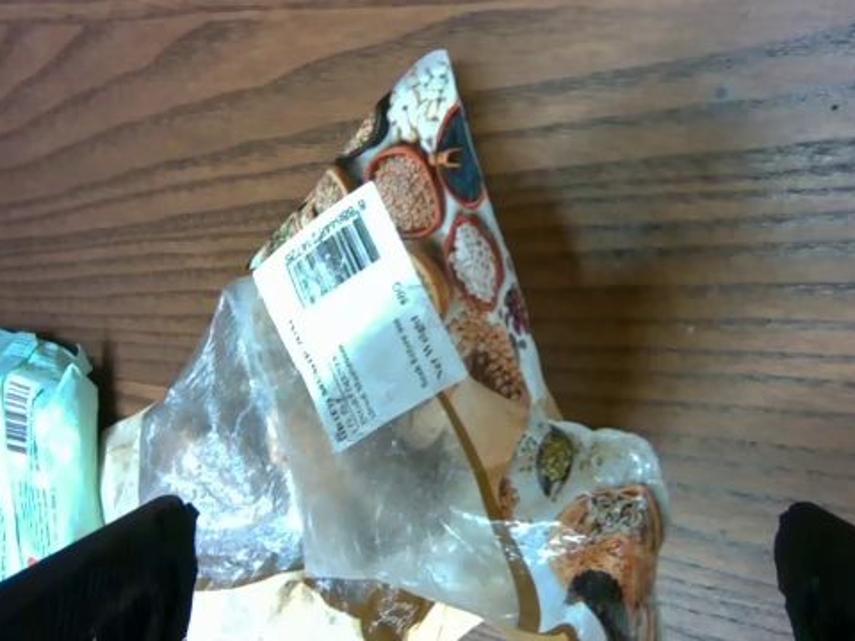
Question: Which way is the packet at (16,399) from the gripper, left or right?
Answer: I'm going with left.

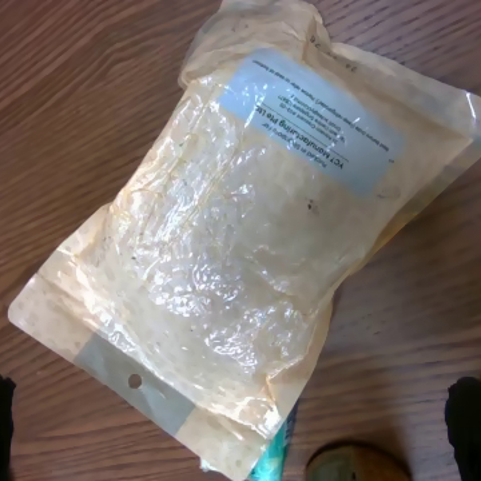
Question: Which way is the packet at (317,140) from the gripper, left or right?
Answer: I'm going with right.

